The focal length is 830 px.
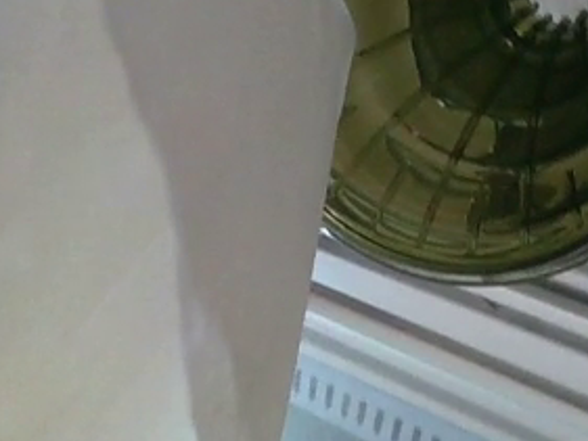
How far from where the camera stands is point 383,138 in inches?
8.55

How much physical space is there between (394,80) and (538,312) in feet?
0.661

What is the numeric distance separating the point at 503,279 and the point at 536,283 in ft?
0.710

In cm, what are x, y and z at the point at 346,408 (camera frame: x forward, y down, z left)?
(47.4, 10.9, -3.0)

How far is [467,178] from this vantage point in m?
0.209

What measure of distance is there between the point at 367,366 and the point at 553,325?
110 mm

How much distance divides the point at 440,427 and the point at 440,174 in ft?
0.859

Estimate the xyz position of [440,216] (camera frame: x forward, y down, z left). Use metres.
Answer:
(0.202, -0.001, -0.035)

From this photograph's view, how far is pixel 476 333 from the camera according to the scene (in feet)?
1.338

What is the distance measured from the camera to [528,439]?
1.352 ft

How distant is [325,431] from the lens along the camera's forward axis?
0.491 m

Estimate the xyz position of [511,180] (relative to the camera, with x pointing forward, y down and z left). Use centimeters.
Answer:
(20.1, -0.9, -5.1)

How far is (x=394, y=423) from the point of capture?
45.8 centimetres

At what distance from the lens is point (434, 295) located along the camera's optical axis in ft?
1.364

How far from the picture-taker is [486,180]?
0.676 feet

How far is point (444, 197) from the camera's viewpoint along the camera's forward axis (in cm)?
20.7
